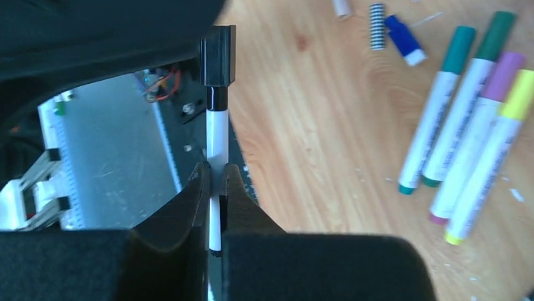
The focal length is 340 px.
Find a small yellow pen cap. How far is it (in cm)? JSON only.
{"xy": [516, 106], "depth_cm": 20.5}
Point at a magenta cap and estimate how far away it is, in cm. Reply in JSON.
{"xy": [511, 61], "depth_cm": 20.5}
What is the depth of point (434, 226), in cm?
24.6
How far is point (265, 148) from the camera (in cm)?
35.3
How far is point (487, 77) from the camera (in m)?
0.215
